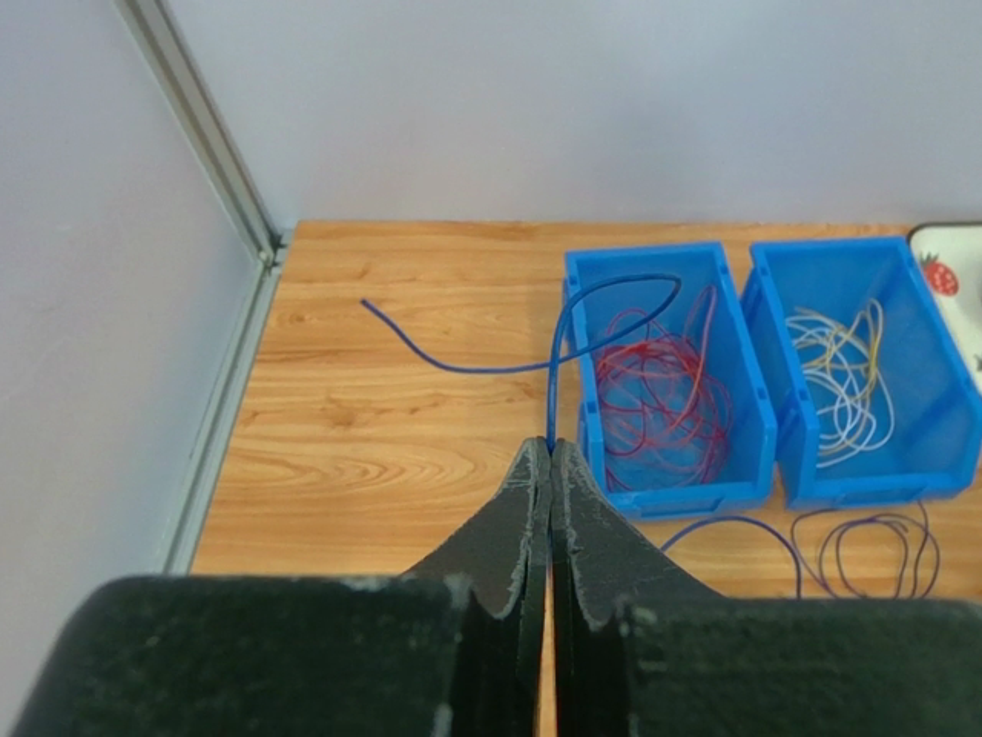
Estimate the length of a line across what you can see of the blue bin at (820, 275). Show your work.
Physical size ~ 25.0 cm
Edge pixels: (837, 240), (897, 502)
Size in the image = sqrt((897 - 837)**2 + (502 - 240)**2) = 269 px
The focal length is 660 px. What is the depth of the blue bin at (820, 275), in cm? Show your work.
Distance = focal length * physical size / size in the image = 660 * 25.0 / 269 = 61.3 cm
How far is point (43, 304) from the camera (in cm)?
48.7
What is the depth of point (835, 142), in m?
0.707
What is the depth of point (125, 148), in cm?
57.6
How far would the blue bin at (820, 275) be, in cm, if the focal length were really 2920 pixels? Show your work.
Distance = focal length * physical size / size in the image = 2920 * 25.0 / 269 = 271.4 cm
